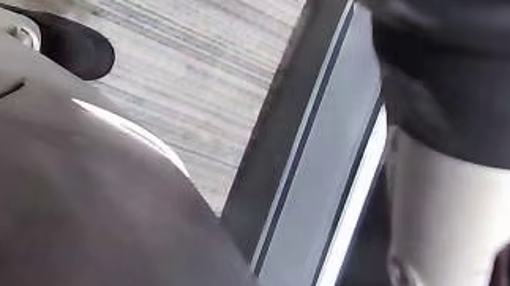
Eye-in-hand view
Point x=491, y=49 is 560 mm above the floor.
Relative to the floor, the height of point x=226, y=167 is 0 mm.
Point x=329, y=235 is 138 mm above the floor.
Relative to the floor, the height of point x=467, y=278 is 545 mm.
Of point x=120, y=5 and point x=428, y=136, point x=428, y=136 is higher.
